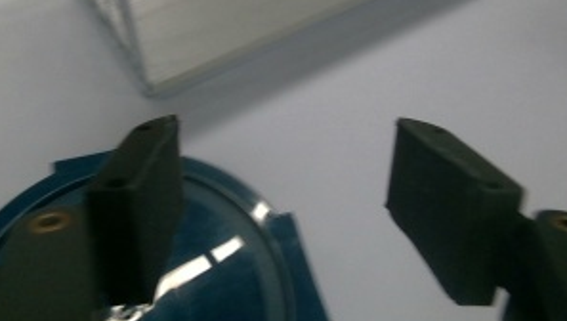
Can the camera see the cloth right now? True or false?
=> false
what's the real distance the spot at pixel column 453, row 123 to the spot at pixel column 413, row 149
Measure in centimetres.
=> ~23.0 cm
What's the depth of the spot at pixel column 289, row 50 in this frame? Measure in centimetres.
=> ~32.8 cm
